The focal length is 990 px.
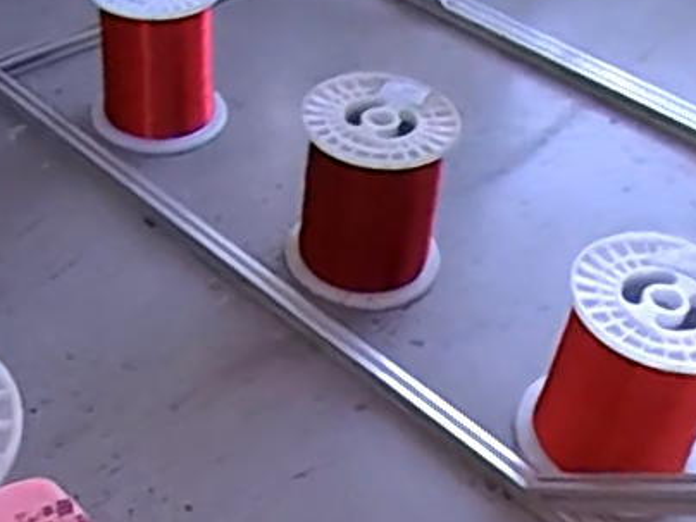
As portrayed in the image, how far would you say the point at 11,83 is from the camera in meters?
1.58

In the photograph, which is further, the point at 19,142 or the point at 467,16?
the point at 467,16

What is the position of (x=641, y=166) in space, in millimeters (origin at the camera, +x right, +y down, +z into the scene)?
(473, -153, 1623)

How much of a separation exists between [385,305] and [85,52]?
76.3cm

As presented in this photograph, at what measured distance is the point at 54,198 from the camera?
140.9cm

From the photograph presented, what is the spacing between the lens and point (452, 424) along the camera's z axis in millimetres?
1178

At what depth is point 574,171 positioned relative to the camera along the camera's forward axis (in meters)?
1.60

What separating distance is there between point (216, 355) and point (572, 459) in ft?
1.44

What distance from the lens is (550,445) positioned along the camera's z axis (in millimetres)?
1146

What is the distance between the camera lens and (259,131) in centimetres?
150.4

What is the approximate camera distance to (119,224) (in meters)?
1.37

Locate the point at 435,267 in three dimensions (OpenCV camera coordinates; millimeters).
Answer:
(122, 10, 1400)

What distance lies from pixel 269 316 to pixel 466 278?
308 millimetres

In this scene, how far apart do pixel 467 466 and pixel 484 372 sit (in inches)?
6.31

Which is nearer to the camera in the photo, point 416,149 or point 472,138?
point 416,149

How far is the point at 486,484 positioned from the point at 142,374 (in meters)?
0.43

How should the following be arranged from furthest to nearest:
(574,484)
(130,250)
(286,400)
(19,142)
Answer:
(19,142) → (130,250) → (286,400) → (574,484)

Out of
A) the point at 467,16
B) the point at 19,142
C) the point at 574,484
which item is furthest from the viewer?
the point at 467,16

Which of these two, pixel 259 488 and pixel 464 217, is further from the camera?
pixel 464 217

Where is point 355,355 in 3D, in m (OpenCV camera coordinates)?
(0.009, 0.118, 1.230)

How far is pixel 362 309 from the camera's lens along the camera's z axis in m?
1.30

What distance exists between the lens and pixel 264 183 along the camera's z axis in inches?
57.63

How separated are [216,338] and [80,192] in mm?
352
